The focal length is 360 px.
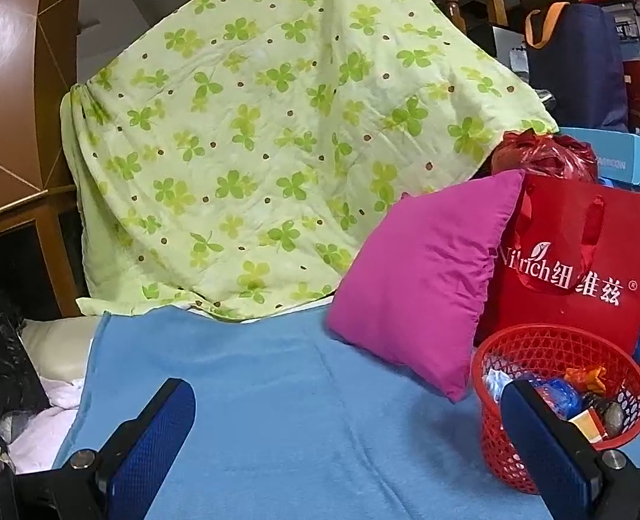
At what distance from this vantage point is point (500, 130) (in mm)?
679

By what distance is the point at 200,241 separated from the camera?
41.09 inches

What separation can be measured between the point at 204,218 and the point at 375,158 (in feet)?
1.786

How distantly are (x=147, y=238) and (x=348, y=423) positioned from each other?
77.8 cm

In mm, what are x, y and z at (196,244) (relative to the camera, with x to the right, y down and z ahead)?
(-365, -48, 1029)

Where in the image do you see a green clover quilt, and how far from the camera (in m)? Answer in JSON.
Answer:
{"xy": [275, 133], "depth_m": 1.120}

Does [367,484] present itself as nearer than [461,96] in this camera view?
Yes

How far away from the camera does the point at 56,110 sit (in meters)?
0.899

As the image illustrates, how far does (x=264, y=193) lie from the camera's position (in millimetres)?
1138

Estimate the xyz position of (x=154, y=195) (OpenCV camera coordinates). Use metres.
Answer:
(-0.519, -0.204, 1.043)

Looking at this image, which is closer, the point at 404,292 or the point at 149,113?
the point at 404,292

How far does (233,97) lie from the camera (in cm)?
107.3

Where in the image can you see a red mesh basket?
[509,353]

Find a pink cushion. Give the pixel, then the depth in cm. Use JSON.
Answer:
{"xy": [423, 280], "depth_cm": 57.0}

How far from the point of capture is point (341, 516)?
0.346 m

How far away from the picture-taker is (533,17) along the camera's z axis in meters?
0.656

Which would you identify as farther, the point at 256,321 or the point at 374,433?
the point at 256,321

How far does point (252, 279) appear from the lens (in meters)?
1.028

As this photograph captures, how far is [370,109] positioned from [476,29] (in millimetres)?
942

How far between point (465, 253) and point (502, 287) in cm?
11.5

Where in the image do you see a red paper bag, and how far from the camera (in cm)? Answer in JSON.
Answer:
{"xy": [577, 263], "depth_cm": 44.8}

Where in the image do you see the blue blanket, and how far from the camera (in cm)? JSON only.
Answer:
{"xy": [311, 440], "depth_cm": 47.8}
